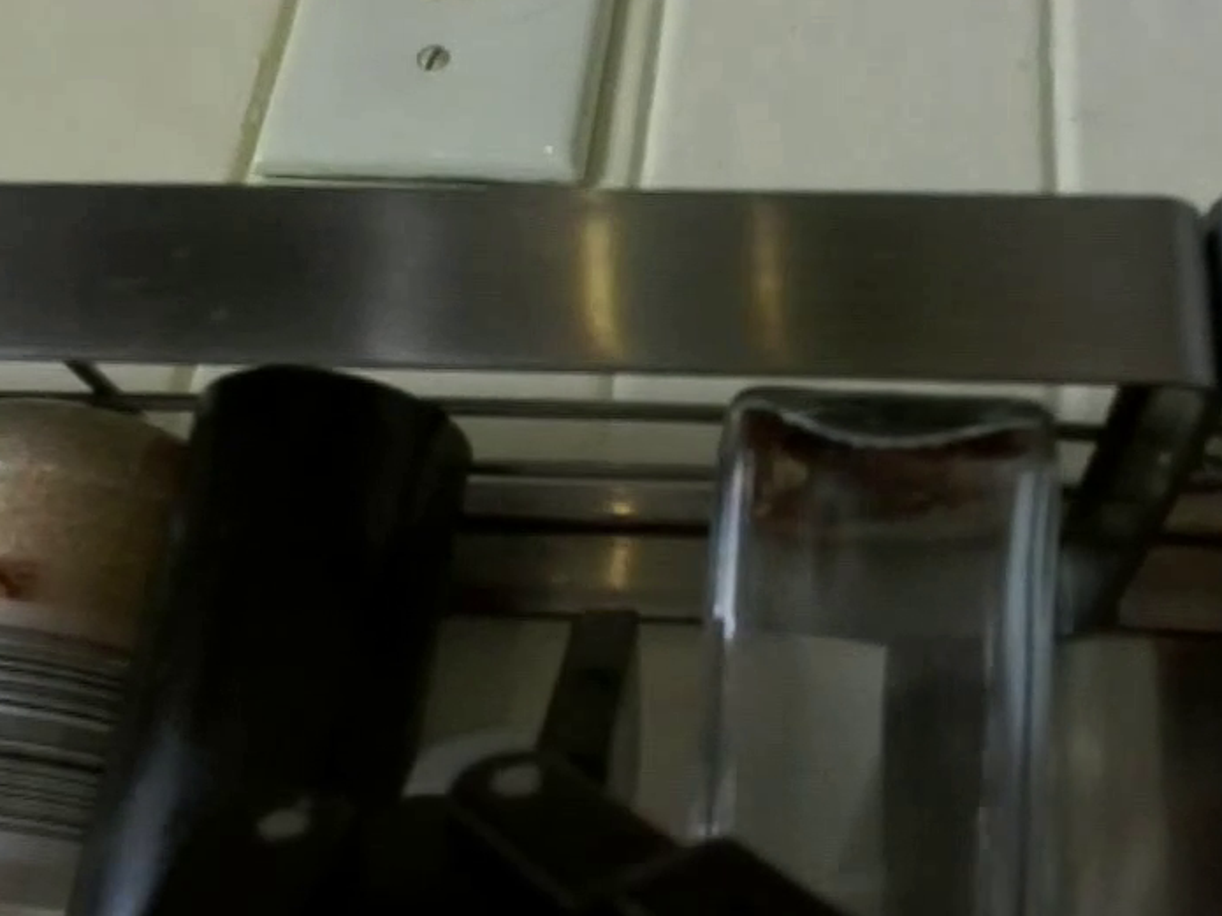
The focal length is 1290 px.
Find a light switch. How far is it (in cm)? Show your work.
Pixel: (440, 78)
Edge pixels: (291, 28), (608, 30)
Apparent size = √((608 - 291)² + (30 - 28)²) = 317 px
Physical size ≈ 7.0 cm
Depth = focal length · physical size / apparent size = 1290 · 7.0 / 317 = 28.5 cm
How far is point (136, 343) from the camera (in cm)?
15.4
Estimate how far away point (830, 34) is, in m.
0.279
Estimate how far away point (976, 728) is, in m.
0.159
